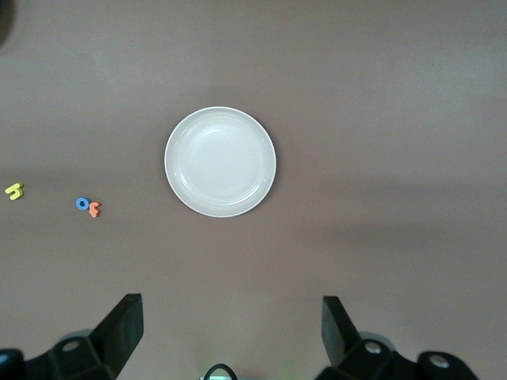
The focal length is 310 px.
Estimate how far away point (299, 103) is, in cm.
54.0
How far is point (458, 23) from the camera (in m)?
0.501
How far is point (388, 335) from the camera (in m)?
0.648
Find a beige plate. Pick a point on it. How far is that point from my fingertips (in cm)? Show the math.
Where the fingertips would meet: at (235, 302), depth: about 16.4 cm
Beige plate: at (220, 162), depth: about 56.5 cm
Ahead = object depth - fingertip depth = 56.5 - 16.4 = 40.1 cm
Right of the fingertips: about -5.3 cm
Down from the fingertips: about -11.2 cm
Straight-line distance = sqrt(ahead^2 + right^2 + down^2) = sqrt(40.1^2 + (-5.3)^2 + (-11.2)^2) = 42.0 cm
